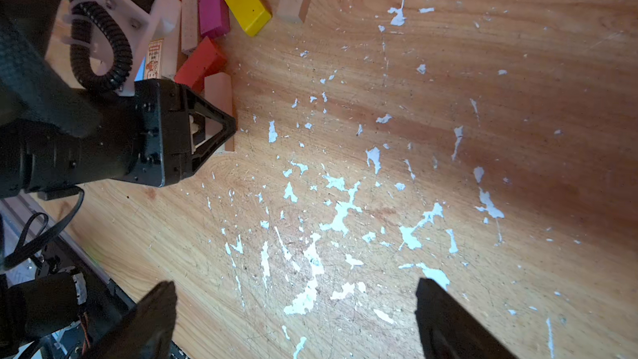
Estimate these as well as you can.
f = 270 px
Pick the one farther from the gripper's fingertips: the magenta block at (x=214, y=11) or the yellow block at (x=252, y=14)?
The magenta block
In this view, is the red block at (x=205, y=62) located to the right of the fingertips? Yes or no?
No
